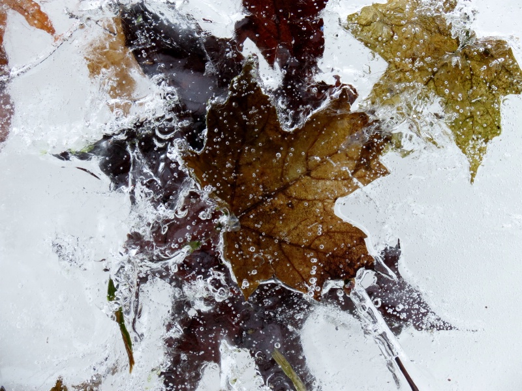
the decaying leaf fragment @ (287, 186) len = 88 mm
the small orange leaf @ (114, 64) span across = 19 mm
